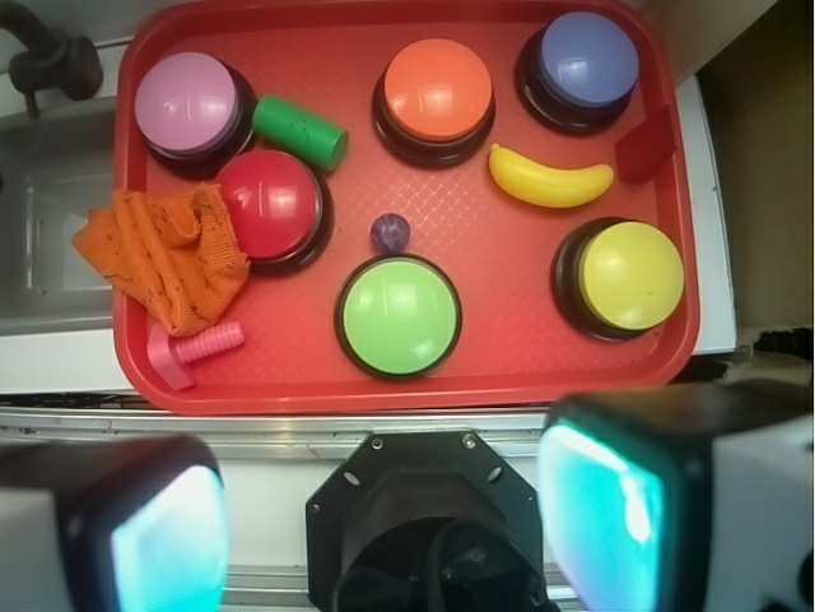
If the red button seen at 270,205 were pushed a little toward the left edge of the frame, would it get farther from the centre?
yes
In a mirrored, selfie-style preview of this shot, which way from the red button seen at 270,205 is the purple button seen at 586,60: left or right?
left
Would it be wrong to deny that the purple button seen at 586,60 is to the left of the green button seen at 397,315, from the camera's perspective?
no
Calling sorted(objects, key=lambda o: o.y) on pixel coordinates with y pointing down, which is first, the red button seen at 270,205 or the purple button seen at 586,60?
the purple button
